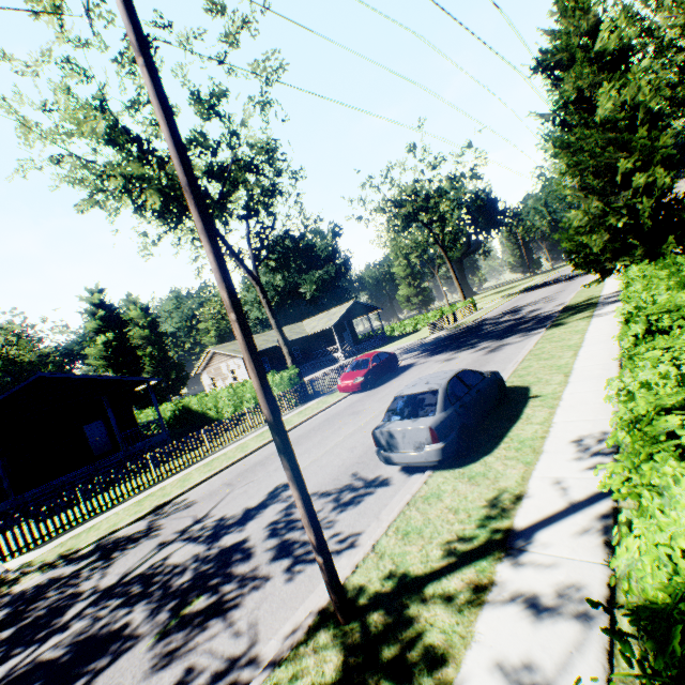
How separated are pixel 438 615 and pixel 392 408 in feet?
15.2

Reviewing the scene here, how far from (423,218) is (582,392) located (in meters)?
38.8

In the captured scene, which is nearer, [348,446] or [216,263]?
[216,263]

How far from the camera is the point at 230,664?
172 inches

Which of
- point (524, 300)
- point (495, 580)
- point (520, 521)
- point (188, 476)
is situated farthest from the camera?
point (524, 300)

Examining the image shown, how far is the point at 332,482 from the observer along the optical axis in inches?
340

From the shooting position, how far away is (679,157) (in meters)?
17.3

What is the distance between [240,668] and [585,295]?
93.8 feet

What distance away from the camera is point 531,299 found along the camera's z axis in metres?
36.8

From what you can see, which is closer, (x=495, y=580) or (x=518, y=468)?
(x=495, y=580)

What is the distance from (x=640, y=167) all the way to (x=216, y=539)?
24.1 metres

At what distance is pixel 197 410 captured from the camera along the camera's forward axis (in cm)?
2827

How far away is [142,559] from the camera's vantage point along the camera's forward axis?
8031mm

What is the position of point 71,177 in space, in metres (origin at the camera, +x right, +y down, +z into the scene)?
(-15.11, -9.21, 19.08)

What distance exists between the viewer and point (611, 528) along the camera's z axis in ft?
14.0

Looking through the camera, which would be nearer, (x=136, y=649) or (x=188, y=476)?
(x=136, y=649)

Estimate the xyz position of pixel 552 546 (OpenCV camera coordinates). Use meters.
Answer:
(2.64, 2.56, 4.30)

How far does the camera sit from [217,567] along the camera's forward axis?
6.60 m

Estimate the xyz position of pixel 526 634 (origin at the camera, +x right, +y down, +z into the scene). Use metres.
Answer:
(1.81, 2.88, 3.38)

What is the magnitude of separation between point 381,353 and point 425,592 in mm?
16666

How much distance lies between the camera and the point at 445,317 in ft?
126

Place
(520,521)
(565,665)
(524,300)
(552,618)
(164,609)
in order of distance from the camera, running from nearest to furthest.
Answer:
1. (565,665)
2. (552,618)
3. (520,521)
4. (164,609)
5. (524,300)

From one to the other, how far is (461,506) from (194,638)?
177 inches
